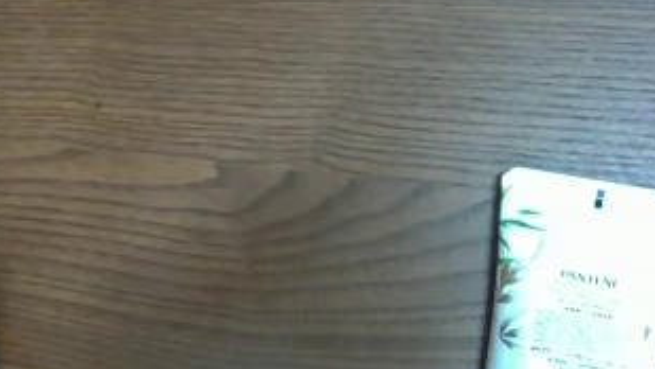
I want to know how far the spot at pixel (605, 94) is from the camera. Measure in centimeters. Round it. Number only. 32
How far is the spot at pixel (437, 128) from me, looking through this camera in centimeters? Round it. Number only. 33
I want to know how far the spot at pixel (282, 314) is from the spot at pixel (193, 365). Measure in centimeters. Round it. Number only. 5
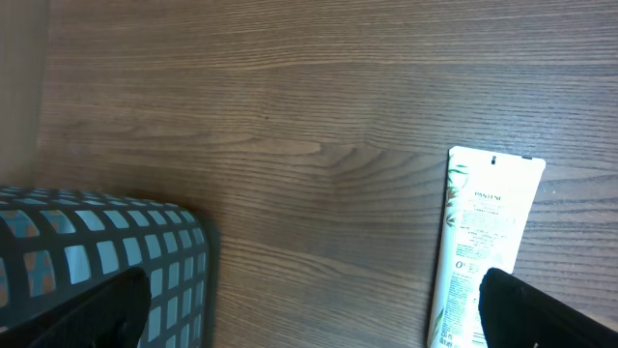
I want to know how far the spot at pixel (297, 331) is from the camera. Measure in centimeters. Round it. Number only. 35
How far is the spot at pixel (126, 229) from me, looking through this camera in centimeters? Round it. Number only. 25
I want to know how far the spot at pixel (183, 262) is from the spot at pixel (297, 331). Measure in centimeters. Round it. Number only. 15
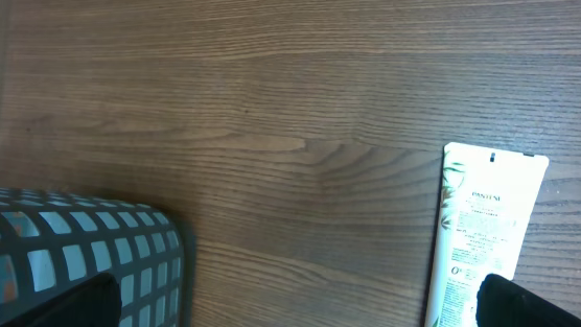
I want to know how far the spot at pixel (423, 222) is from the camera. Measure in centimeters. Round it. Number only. 31
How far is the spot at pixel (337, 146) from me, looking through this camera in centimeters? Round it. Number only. 33
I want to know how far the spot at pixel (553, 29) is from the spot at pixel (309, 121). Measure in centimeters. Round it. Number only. 22
